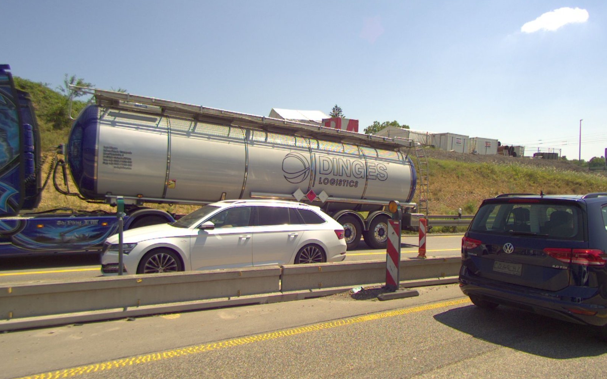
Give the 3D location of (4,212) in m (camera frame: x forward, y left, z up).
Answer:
(7.34, 6.06, -0.43)

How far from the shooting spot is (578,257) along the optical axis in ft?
12.3

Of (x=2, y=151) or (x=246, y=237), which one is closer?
(x=246, y=237)

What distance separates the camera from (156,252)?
19.9 feet

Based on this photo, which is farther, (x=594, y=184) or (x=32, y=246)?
(x=594, y=184)

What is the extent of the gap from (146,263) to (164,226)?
2.34ft

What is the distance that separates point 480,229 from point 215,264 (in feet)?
14.0

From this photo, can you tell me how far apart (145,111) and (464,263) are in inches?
316

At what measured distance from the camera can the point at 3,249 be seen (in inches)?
288

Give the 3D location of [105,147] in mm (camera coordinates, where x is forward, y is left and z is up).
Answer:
(8366, 4497, 925)

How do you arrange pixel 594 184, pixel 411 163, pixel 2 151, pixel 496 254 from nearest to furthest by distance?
pixel 496 254, pixel 2 151, pixel 411 163, pixel 594 184

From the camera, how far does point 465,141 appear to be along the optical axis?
180ft

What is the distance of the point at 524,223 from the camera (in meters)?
4.31

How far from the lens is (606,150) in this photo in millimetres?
76385

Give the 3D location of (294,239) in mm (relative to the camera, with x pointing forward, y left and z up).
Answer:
(7236, 184, -933)

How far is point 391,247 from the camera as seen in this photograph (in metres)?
6.13

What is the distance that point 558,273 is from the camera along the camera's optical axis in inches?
143

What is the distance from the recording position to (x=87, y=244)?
316 inches

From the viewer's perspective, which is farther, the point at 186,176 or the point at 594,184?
the point at 594,184

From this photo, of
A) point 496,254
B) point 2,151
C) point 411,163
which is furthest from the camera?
point 411,163

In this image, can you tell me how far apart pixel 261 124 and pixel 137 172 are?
13.1ft

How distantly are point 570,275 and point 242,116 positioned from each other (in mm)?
8495

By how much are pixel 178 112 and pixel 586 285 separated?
9069mm
